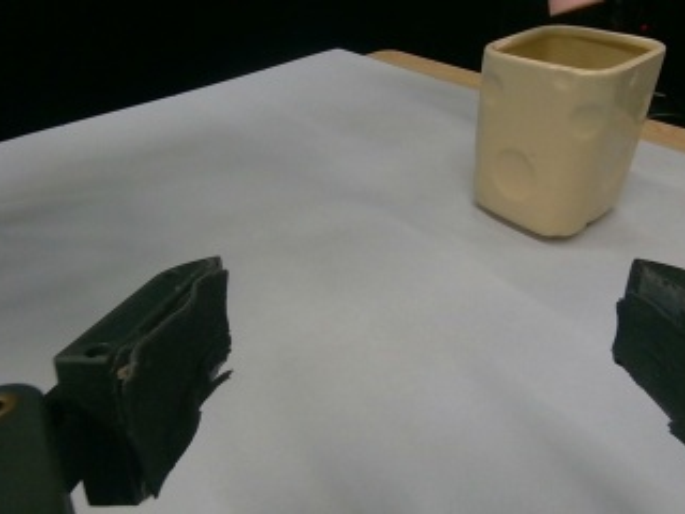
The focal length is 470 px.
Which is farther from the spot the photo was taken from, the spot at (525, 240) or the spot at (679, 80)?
spot at (679, 80)
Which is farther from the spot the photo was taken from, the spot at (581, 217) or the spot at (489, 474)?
spot at (581, 217)
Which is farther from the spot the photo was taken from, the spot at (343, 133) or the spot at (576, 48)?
spot at (343, 133)
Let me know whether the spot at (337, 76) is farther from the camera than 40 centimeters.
Yep
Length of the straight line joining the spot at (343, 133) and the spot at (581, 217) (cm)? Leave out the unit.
24.4
